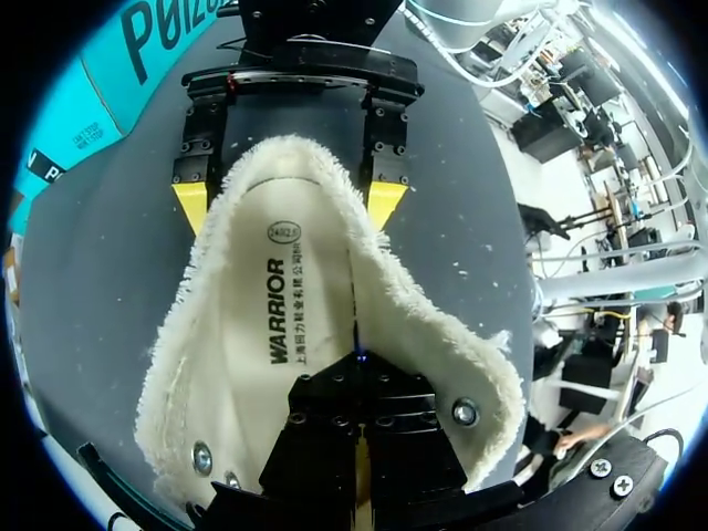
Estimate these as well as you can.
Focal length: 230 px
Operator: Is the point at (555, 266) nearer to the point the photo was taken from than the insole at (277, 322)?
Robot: No.
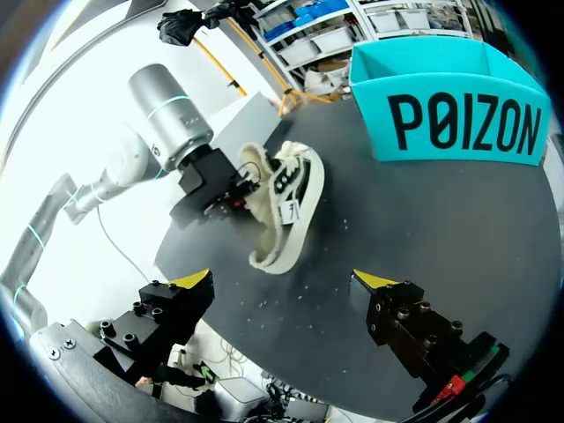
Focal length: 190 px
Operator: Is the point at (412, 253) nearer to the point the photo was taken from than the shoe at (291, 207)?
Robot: Yes.
